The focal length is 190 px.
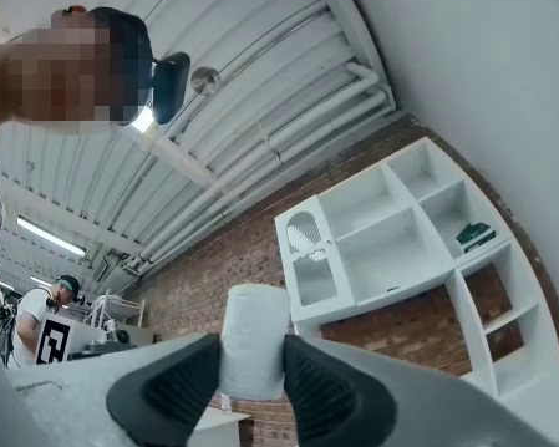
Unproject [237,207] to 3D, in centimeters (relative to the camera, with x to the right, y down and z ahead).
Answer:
(-46.7, -18.4, 205.6)

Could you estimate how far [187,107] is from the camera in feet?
4.955

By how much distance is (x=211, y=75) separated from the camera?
104.9 centimetres

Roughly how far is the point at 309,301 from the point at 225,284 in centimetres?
109.0

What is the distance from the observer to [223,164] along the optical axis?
81.14 inches

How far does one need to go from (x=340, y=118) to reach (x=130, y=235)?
3.427 metres

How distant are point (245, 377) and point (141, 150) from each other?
2368 mm

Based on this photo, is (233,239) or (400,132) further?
(233,239)

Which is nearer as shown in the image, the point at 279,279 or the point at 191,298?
the point at 279,279

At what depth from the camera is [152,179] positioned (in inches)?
78.45

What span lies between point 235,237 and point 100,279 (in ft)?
11.985

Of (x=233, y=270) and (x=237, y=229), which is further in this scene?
(x=237, y=229)

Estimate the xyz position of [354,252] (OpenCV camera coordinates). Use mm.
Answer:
(434, 160, 1065)

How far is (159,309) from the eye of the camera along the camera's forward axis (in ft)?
7.124

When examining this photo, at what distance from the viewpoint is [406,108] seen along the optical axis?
4.802 feet

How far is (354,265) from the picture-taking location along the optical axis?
1.073 metres

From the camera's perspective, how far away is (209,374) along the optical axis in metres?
0.078

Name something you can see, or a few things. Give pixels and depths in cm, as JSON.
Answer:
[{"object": "cylinder", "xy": [254, 343], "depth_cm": 9.2}]
